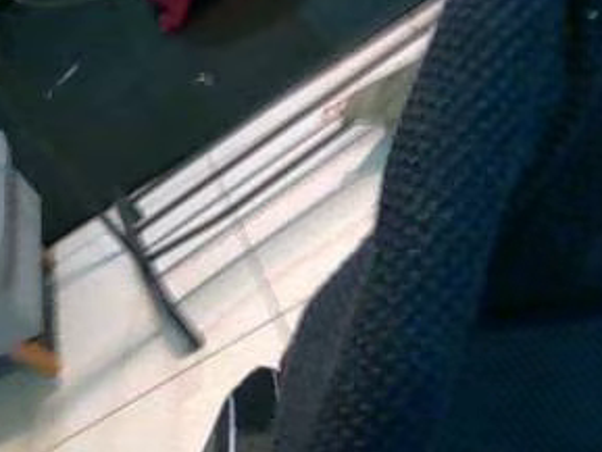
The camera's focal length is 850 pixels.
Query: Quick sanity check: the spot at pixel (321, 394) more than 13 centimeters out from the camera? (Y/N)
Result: N.
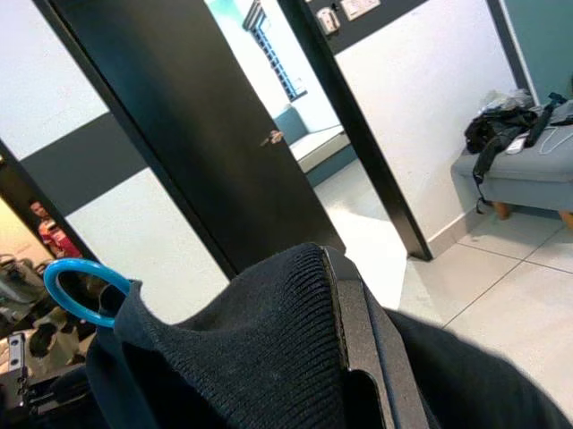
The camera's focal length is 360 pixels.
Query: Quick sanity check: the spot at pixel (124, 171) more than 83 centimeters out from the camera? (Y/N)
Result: Y.
